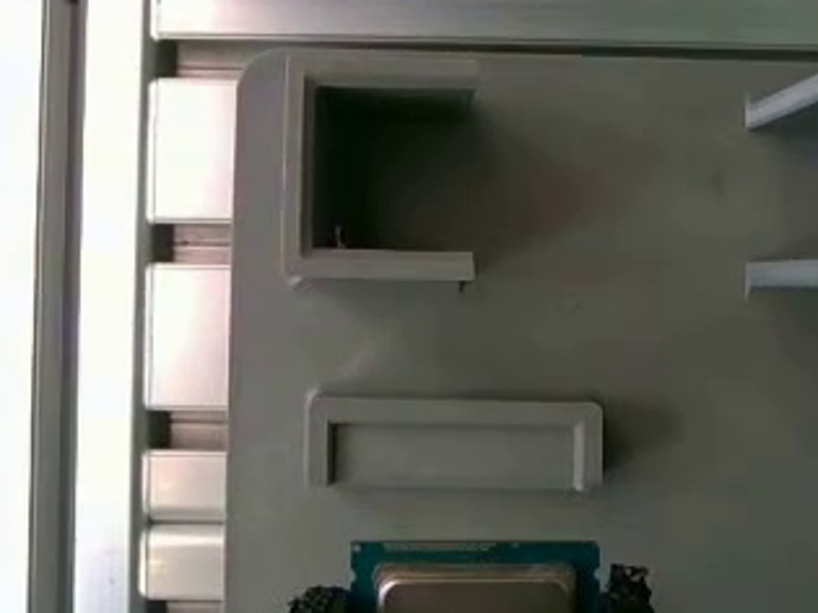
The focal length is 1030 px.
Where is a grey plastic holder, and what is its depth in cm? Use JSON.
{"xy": [367, 442], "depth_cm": 20.5}
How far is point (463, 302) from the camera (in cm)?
21.6
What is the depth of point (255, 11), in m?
0.22
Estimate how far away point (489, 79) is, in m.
0.22
